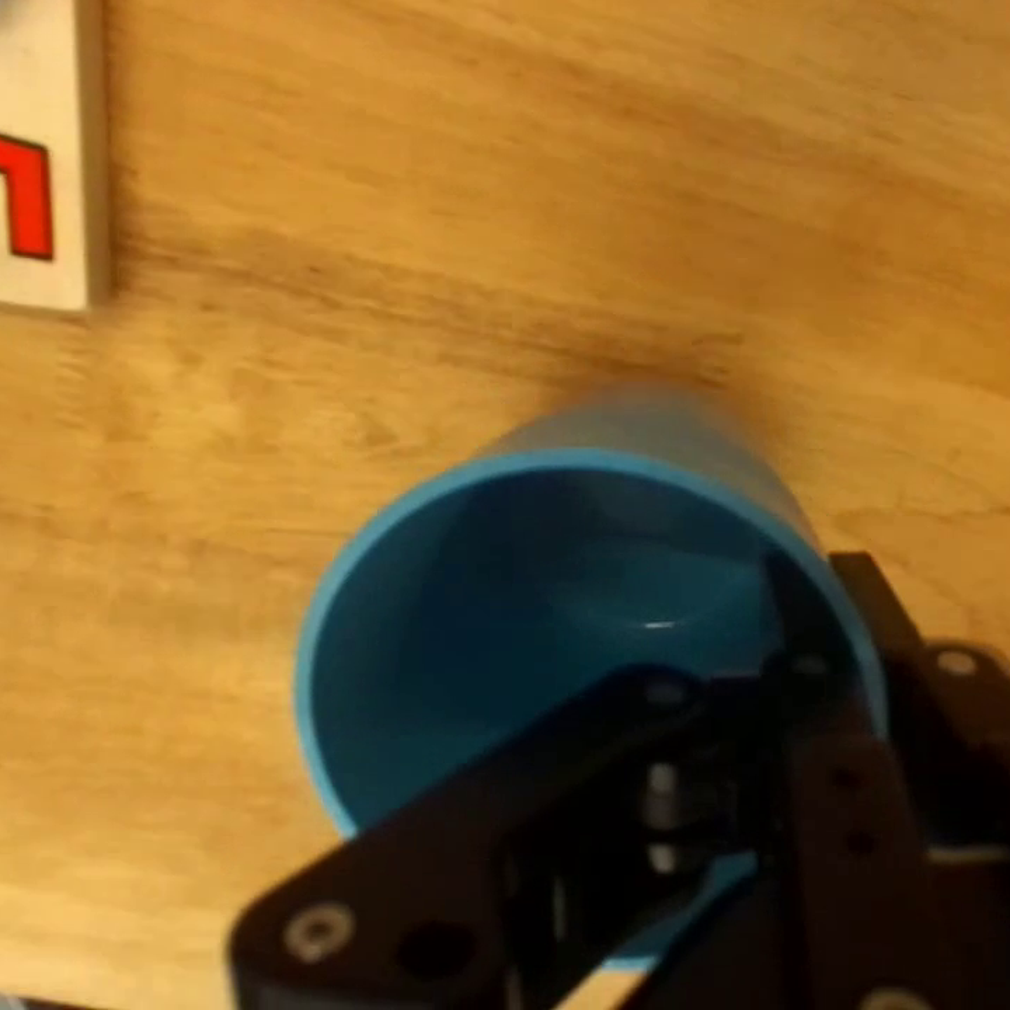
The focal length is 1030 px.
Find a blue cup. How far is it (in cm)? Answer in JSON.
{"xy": [563, 566], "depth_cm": 22.3}
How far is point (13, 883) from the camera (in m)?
0.269
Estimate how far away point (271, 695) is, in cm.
24.9
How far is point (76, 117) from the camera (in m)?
0.191
